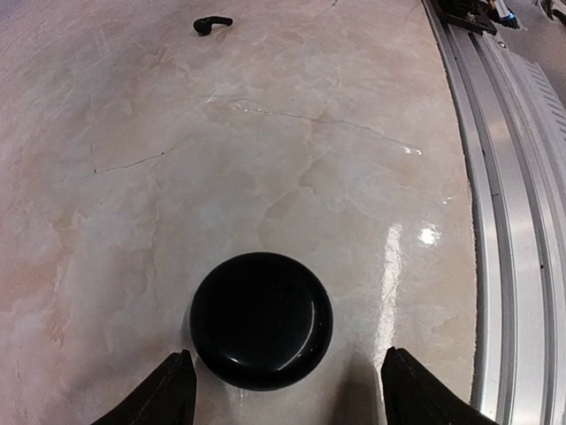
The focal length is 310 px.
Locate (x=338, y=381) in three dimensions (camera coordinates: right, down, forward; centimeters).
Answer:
(2.0, 6.2, 10.3)

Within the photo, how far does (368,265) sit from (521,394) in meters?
0.096

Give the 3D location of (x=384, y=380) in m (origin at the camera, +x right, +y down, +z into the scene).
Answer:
(0.033, 0.055, 0.090)

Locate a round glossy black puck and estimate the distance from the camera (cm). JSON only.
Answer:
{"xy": [263, 320], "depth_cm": 9.5}

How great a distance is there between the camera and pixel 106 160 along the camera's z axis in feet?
0.497

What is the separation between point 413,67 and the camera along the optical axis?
0.655 feet

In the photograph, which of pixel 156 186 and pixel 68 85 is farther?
pixel 68 85

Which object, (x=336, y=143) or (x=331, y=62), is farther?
(x=331, y=62)

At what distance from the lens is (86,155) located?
154 millimetres

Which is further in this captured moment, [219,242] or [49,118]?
[49,118]

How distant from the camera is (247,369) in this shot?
8.8 cm

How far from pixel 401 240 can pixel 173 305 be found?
0.328ft

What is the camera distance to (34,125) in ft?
0.557

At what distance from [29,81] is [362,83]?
0.286 m

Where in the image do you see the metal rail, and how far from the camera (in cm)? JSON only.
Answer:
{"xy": [517, 196], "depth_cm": 14.3}

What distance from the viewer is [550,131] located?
0.567 ft

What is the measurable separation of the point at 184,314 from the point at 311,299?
0.052m

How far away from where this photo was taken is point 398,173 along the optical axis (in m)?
0.149

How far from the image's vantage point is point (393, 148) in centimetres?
15.8
